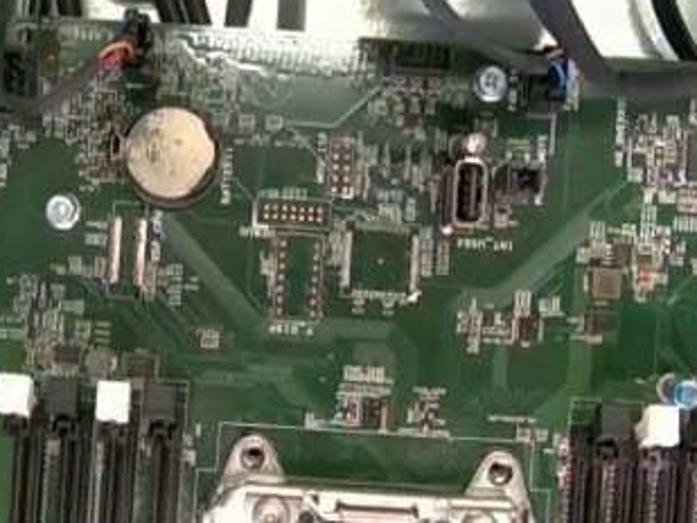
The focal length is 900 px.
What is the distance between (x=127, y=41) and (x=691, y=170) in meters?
0.129

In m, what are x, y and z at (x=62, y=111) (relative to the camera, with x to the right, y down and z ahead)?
(-0.065, -0.034, 0.200)

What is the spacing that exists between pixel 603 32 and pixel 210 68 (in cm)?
9.7

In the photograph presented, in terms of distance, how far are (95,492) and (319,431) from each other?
5.1cm

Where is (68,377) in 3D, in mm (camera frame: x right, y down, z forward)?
(-58, 24, 180)

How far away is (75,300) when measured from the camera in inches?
7.79

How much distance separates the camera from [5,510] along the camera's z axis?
19.2cm

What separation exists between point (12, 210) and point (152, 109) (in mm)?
39

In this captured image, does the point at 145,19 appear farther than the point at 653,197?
No

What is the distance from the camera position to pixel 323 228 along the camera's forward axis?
0.667ft

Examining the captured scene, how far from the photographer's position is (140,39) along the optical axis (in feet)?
0.614

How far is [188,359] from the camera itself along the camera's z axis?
0.653 ft

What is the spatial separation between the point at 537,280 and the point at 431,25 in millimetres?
66

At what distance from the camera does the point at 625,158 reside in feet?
0.688

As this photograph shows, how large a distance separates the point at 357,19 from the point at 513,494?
0.118m

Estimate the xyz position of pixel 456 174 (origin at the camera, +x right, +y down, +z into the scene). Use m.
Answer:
(0.023, -0.018, 0.194)

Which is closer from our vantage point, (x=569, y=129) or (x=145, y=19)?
(x=145, y=19)

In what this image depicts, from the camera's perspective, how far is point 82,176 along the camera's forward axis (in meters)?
0.200

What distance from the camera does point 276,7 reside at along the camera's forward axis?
220 mm

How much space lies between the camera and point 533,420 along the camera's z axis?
0.205 m
